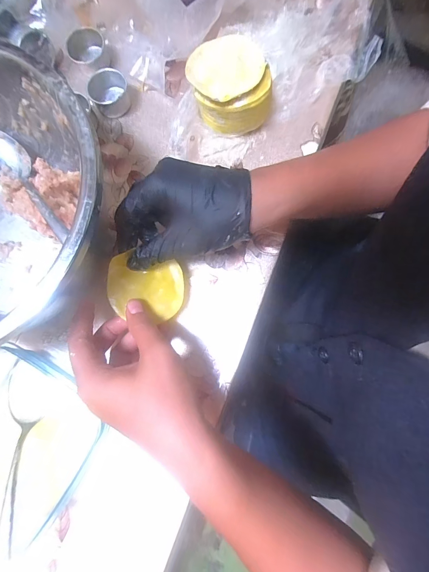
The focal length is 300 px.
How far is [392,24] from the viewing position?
1355mm

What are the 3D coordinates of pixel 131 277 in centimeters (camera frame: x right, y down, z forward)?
(-7.7, -0.8, 27.3)

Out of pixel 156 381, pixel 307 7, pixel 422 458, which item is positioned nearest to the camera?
pixel 422 458

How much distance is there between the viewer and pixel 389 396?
0.578ft

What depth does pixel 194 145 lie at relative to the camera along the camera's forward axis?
321 millimetres

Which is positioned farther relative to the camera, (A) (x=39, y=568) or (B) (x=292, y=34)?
(B) (x=292, y=34)

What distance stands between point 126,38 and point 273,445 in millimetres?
544

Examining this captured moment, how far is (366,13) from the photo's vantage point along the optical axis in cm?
34.2

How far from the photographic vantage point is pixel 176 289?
0.28 meters

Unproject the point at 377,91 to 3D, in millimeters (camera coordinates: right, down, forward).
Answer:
(631, -752, 1148)

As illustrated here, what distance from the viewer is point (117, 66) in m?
0.35

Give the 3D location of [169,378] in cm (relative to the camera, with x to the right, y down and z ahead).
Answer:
(-3.1, 6.4, 20.6)

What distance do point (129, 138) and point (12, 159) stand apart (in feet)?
0.40

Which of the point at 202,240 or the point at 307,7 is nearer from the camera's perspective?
the point at 202,240

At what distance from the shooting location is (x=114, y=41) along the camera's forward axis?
0.35 metres

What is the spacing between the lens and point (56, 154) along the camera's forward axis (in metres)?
0.32

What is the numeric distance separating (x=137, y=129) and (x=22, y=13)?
0.21 m

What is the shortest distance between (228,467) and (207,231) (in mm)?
168

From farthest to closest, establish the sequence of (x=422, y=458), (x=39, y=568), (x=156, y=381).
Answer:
(x=39, y=568) > (x=156, y=381) > (x=422, y=458)

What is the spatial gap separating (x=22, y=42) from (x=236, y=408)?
499 millimetres

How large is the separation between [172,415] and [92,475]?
170mm

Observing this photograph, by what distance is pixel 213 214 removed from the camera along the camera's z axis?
22.5cm

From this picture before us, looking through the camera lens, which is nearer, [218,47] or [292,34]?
[218,47]
